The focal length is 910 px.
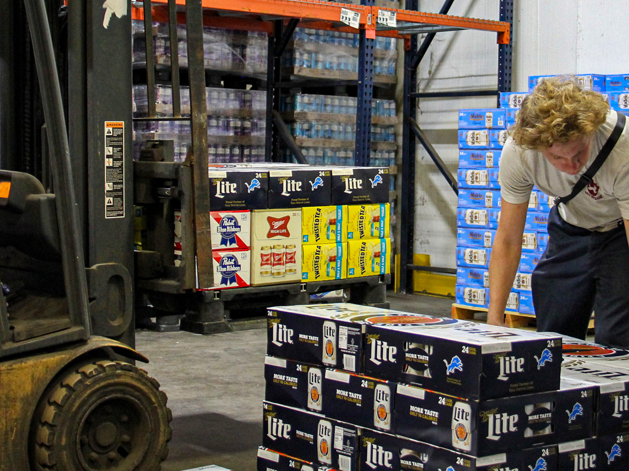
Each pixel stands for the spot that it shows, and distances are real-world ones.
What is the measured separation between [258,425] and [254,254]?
2560mm

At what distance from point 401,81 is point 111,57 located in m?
7.46

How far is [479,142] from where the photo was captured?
8.77m

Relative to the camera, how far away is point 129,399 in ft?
11.6

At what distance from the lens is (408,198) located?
1105cm

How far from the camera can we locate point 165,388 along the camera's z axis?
578 cm

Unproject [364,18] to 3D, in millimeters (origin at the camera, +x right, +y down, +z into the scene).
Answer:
(492, -2136, 8968)

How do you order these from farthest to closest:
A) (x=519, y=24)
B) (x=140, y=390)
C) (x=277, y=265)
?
(x=519, y=24)
(x=277, y=265)
(x=140, y=390)

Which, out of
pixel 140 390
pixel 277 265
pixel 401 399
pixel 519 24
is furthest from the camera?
pixel 519 24

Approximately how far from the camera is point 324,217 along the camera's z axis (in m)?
7.80

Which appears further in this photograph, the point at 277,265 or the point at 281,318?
the point at 277,265

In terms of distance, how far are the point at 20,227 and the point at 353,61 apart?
6865mm

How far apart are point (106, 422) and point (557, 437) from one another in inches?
65.7

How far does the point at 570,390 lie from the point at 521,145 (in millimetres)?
875

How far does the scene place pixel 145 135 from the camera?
7.90 m

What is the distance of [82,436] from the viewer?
135 inches

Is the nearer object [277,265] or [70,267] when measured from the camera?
[70,267]

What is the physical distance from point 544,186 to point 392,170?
22.9 feet

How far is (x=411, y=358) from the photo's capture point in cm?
297

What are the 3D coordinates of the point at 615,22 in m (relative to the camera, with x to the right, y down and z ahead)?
(2.88, -2.05, 8.86)

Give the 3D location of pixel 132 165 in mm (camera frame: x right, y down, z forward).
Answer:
(-822, -315, 4077)

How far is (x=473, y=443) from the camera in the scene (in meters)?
2.74

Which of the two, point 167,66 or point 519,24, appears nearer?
point 167,66
